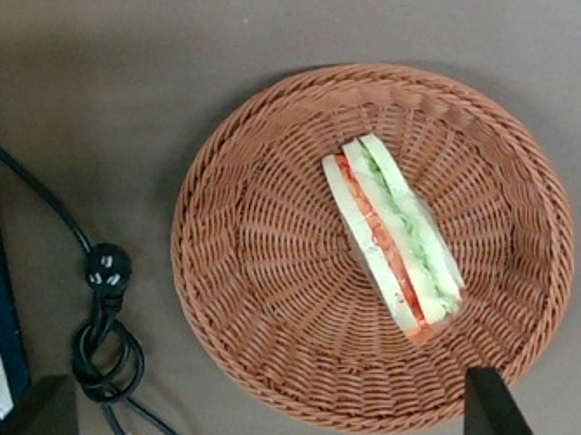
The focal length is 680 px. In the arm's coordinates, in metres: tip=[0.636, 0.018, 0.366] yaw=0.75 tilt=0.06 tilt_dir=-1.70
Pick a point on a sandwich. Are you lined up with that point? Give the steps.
Sandwich: pixel (395, 232)
Going straight down, the gripper lands at: (370, 110)
Error right in the picture ≈ 0.019 m
Error up in the picture ≈ -0.069 m
Picture right, in the arm's axes = (cos(yaw), sin(yaw)) = (cos(0.75), sin(0.75)) = (0.732, 0.682)
Picture up, in the arm's axes = (-sin(yaw), cos(yaw)) = (-0.682, 0.732)
Move = error right × picture right + error up × picture up = 0.019 × (0.732, 0.682) + (-0.069) × (-0.682, 0.732) = (0.061, -0.038) m
Goal = tip + move = (0.636, 0.018) + (0.061, -0.038) = (0.697, -0.020) m
Length of the move = √(0.061² + (-0.038)²) = 0.072 m
Lined up (within 0.02 m)? 0.072 ≥ 0.02, so no
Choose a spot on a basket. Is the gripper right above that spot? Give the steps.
Basket: pixel (247, 294)
Going straight down, the gripper lands at: (370, 110)
Error right in the picture ≈ -0.101 m
Error up in the picture ≈ -0.151 m
Picture right, in the arm's axes = (cos(yaw), sin(yaw)) = (cos(0.75), sin(0.75)) = (0.732, 0.682)
Picture up, in the arm's axes = (-sin(yaw), cos(yaw)) = (-0.682, 0.732)
Move = error right × picture right + error up × picture up = -0.101 × (0.732, 0.682) + (-0.151) × (-0.682, 0.732) = (0.029, -0.179) m
Goal = tip + move = (0.636, 0.018) + (0.029, -0.179) = (0.665, -0.161) m
Length of the move = √(0.029² + (-0.179)²) = 0.181 m
Lined up (within 0.02 m)? 0.181 ≥ 0.02, so no
